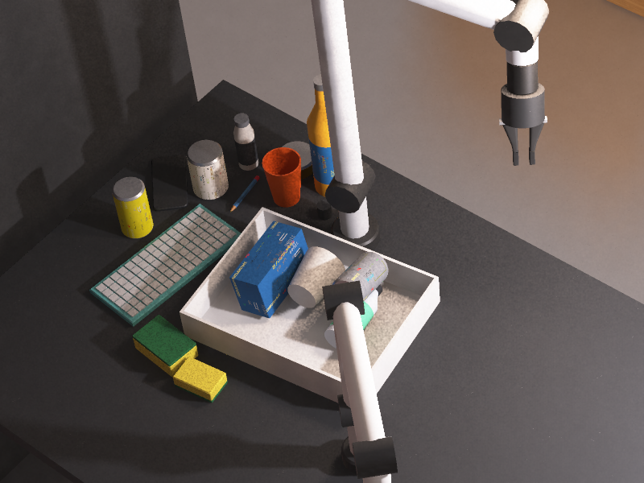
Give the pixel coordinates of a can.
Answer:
(207,169)

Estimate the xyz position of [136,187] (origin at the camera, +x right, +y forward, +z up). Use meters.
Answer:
(-0.370, 3.751, 0.108)

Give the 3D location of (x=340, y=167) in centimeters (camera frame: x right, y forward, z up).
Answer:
(3.4, 358.0, 14.0)

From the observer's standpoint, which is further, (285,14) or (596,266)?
(285,14)

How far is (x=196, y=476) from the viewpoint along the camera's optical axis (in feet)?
11.264

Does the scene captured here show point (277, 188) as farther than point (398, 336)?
Yes

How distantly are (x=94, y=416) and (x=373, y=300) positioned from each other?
57.2 cm

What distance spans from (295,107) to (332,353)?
61.63 inches

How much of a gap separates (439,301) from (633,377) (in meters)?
0.406

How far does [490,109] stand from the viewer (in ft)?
16.318

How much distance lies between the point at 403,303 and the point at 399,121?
1.392 metres

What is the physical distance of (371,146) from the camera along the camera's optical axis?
16.149 feet

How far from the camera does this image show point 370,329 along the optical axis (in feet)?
11.869

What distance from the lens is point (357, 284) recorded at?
3123 millimetres

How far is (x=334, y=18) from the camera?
329.0cm

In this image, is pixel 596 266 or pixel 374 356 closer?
pixel 374 356

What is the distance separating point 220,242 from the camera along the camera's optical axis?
3.776 metres

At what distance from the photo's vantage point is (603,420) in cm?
343.9
